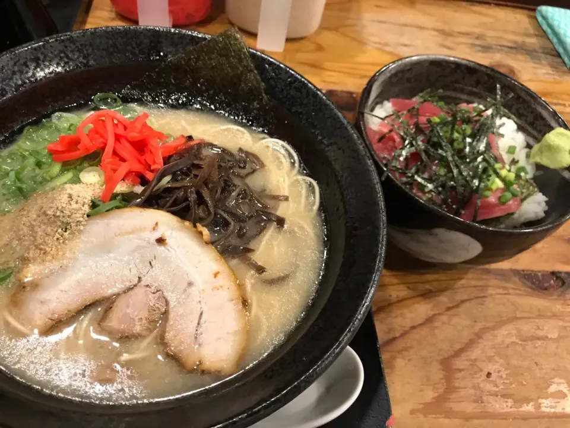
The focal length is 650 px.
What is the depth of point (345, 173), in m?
0.342
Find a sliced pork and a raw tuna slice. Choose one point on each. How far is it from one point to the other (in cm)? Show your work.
Sliced pork: pixel (145, 265), depth ≈ 31.8 cm
Raw tuna slice: pixel (490, 207), depth ≈ 35.8 cm
Gap across the image ≈ 18.3 cm
Depth gap = 35.8 - 31.8 = 4.0 cm
Straight-line distance = √(gap across the image² + depth gap²) = √(18.3² + 4.0²) = 18.7 cm
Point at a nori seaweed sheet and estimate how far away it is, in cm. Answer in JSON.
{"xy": [209, 81], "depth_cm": 38.9}
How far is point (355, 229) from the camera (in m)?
0.324
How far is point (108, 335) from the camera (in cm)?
30.9
